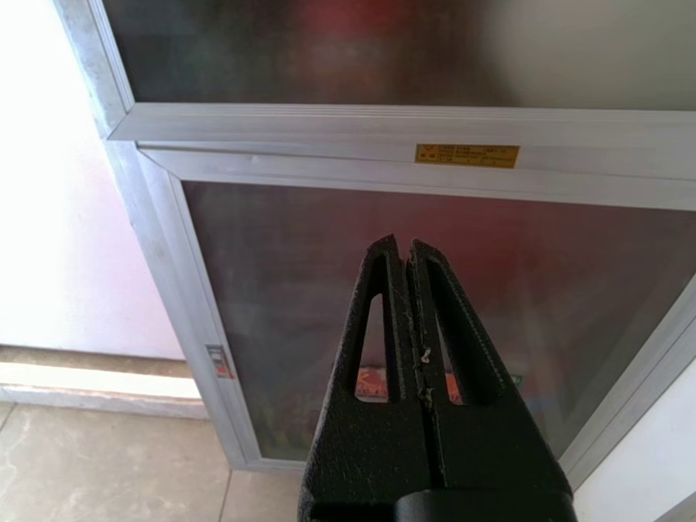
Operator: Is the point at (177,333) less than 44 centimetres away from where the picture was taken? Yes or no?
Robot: no
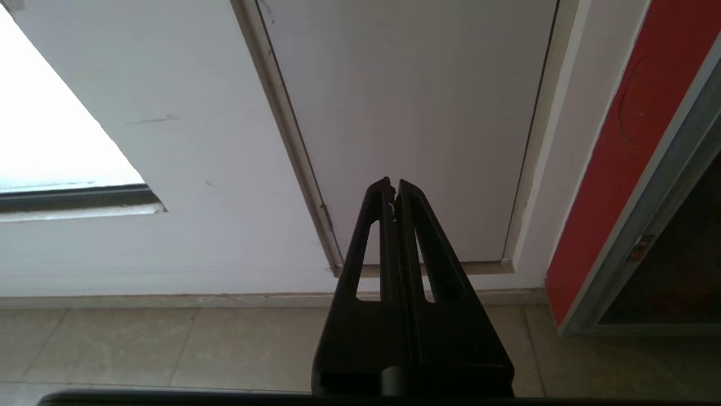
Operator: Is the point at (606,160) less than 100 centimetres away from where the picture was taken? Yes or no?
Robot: yes
